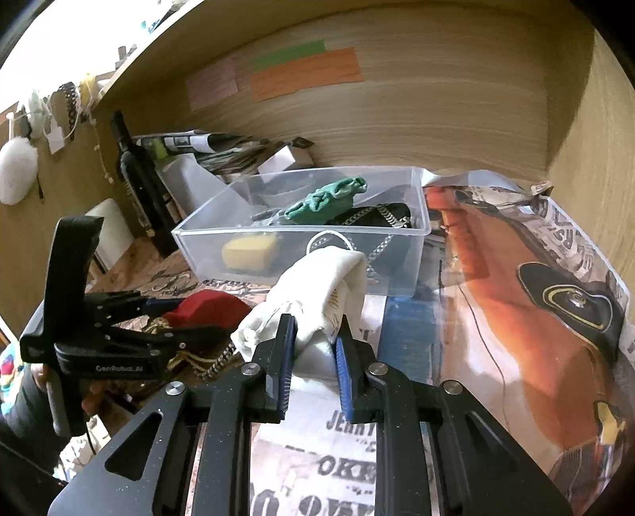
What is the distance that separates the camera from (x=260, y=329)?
118mm

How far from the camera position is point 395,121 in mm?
322

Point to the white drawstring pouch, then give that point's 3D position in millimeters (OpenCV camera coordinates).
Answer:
[314, 293], at (1, 15, 116)

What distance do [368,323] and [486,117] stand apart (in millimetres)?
351

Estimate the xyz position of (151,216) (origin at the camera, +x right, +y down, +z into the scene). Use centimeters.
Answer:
(-27.1, -7.7, 34.4)

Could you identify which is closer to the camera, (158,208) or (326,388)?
(326,388)

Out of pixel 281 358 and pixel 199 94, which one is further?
pixel 199 94

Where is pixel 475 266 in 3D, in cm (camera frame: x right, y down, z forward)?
(16.8, 0.4, 21.1)

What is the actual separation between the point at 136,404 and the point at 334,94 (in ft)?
1.576

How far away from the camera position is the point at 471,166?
311 mm

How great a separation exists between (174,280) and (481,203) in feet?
1.584

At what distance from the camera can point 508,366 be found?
113 millimetres

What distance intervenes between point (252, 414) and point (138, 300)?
195mm

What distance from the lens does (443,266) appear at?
0.734 ft

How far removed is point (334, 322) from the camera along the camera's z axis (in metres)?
0.107

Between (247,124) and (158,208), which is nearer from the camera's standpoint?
(158,208)

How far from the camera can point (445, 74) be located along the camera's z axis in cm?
23.7

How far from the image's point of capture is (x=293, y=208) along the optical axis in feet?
0.704
